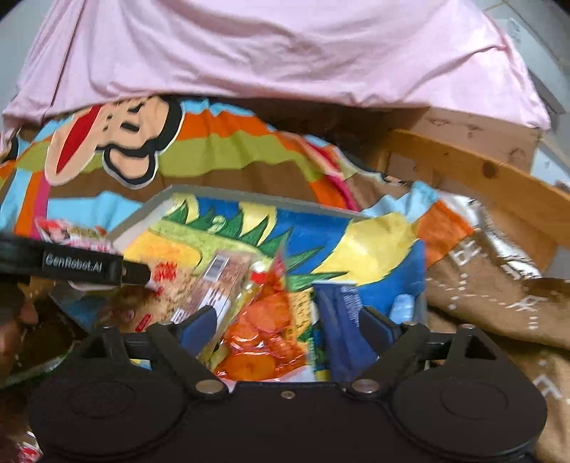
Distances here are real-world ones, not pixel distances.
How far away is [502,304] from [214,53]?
0.649 meters

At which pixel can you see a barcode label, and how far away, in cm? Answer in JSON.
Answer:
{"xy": [217, 267], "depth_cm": 23.9}

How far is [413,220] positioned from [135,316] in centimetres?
32.5

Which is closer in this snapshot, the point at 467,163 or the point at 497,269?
the point at 497,269

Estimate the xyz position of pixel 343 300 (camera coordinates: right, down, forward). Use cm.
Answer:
(5.1, 4.9, 23.5)

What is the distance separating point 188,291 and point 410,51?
1.953 feet

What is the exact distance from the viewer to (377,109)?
56.8cm

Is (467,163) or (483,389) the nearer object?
(483,389)

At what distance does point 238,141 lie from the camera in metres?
0.422

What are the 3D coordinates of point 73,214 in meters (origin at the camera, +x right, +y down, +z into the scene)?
(-0.327, -0.047, 0.306)

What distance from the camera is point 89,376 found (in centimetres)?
4.8

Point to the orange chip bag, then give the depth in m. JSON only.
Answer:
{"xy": [264, 334], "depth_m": 0.177}

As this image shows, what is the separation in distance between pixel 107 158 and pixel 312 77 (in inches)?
16.56

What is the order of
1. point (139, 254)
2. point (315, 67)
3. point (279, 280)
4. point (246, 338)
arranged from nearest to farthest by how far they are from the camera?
point (246, 338) → point (279, 280) → point (139, 254) → point (315, 67)

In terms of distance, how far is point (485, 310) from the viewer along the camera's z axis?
0.544 feet

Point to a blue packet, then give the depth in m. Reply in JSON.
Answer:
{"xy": [341, 328], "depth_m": 0.202}

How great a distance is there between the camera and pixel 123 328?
19.1 cm

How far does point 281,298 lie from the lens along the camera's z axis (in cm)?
20.1

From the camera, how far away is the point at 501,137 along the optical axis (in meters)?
0.278

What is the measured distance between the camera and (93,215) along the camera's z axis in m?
0.309
